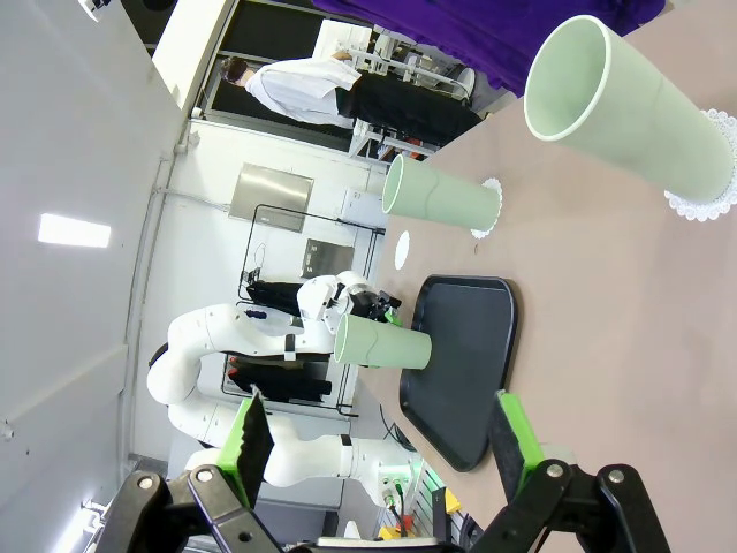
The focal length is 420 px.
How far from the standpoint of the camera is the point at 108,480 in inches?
141.73

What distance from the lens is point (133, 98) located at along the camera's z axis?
114.31 inches

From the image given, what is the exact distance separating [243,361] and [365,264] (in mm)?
1608

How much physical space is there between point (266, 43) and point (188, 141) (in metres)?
1.465

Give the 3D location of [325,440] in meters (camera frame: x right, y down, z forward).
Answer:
(-0.122, 0.383, 1.000)

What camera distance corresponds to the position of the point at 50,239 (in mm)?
2255

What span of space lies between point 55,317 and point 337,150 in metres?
3.213

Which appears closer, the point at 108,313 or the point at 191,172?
the point at 108,313

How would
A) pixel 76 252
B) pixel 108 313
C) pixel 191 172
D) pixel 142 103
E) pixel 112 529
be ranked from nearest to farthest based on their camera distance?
1. pixel 112 529
2. pixel 76 252
3. pixel 142 103
4. pixel 108 313
5. pixel 191 172

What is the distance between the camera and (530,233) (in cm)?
49.7

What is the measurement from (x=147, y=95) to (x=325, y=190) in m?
2.066

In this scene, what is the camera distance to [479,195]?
0.583 m

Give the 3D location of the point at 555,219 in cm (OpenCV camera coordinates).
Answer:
(20.9, -7.9, 44.7)

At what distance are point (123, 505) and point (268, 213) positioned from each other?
4.345 metres

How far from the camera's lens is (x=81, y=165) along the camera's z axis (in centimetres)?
244.5

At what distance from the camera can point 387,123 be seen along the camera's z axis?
242.8 cm

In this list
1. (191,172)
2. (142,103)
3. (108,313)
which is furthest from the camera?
(191,172)

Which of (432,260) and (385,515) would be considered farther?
(385,515)

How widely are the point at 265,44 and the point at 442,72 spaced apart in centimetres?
226.4

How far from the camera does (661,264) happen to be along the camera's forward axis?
28.9 cm

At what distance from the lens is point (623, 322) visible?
323 millimetres

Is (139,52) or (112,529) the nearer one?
(112,529)

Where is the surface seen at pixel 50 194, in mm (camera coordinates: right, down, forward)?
(-2162, -628, 2149)
